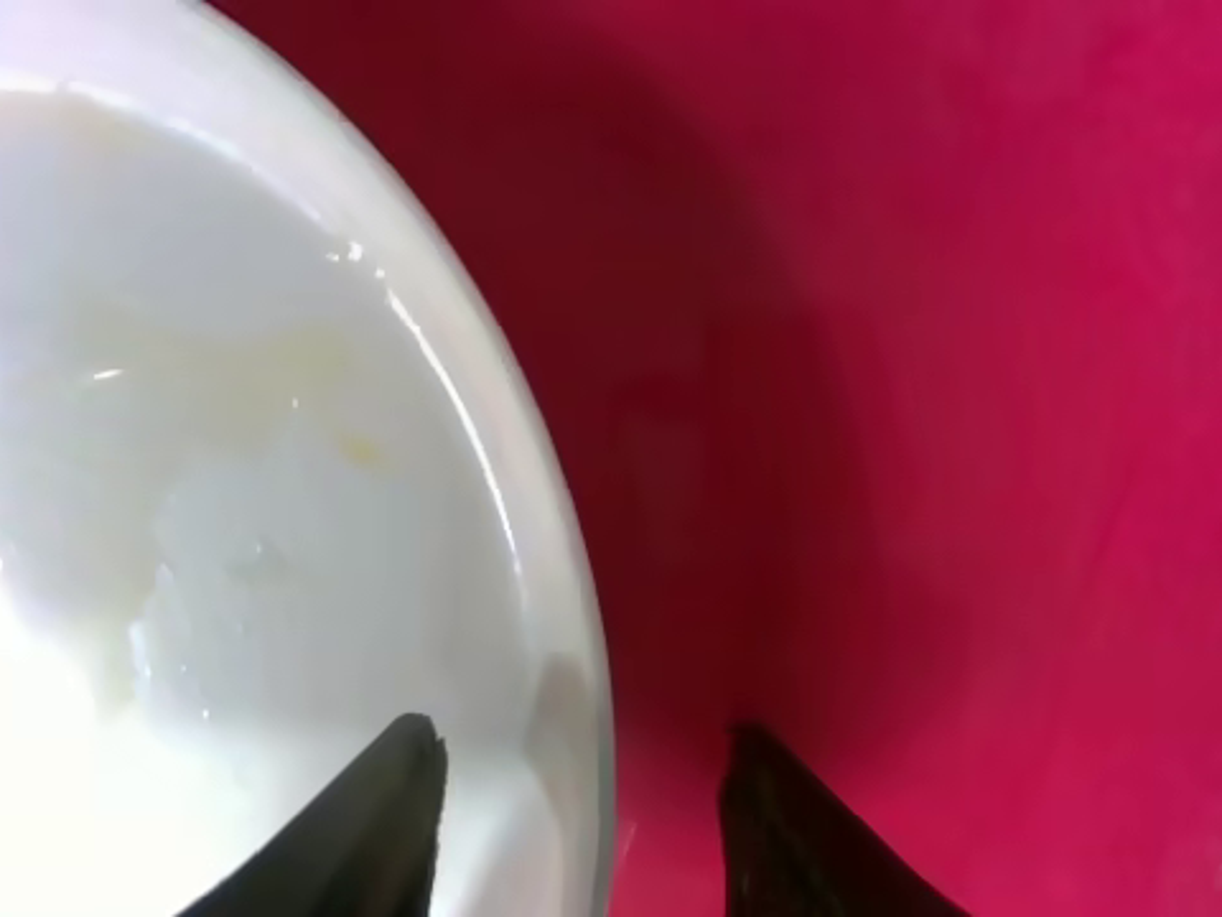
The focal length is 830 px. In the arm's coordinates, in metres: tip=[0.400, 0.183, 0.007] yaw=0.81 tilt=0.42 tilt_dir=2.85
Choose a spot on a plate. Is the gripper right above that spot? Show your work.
Plate: pixel (103, 459)
Spot straight below the gripper: (580, 745)
Offset right in the image ≈ -0.066 m
Offset up in the image ≈ 0.033 m
Image right, in the arm's axes = (cos(yaw), sin(yaw)) = (cos(0.81), sin(0.81)) = (0.689, 0.724)
Image up, in the arm's axes = (-sin(yaw), cos(yaw)) = (-0.724, 0.689)
Move = offset right × image right + offset up × image up = -0.066 × (0.689, 0.724) + 0.033 × (-0.724, 0.689) = (-0.069, -0.025) m
Target = tip + move = (0.400, 0.183) + (-0.069, -0.025) = (0.331, 0.158) m
Distance to move = √((-0.069)² + (-0.025)²) = 0.073 m
Lined up (within 0.02 m)? 0.073 ≥ 0.02, so no
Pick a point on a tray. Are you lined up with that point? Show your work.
Tray: pixel (1042, 383)
Spot straight below the gripper: (580, 745)
Offset right in the image ≈ 0.052 m
Offset up in the image ≈ 0.044 m
Image right, in the arm's axes = (cos(yaw), sin(yaw)) = (cos(0.81), sin(0.81)) = (0.689, 0.724)
Image up, in the arm's axes = (-sin(yaw), cos(yaw)) = (-0.724, 0.689)
Move = offset right × image right + offset up × image up = 0.052 × (0.689, 0.724) + 0.044 × (-0.724, 0.689) = (0.004, 0.068) m
Target = tip + move = (0.400, 0.183) + (0.004, 0.068) = (0.404, 0.251) m
Distance to move = √(0.004² + 0.068²) = 0.068 m
Lined up (within 0.02 m)? 0.068 ≥ 0.02, so no
